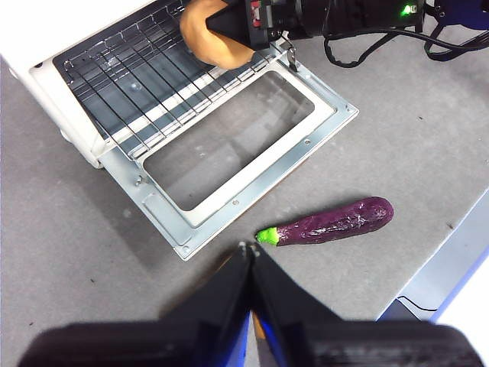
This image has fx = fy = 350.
What length does the purple eggplant at <365, 215> have (cm)?
15.0

To grasp the purple eggplant at <365, 215>, what opening width is needed (cm)?
3.3

Distance between the tan potato at <215, 49> and the purple eggplant at <365, 215> please
(in cm)
25.4

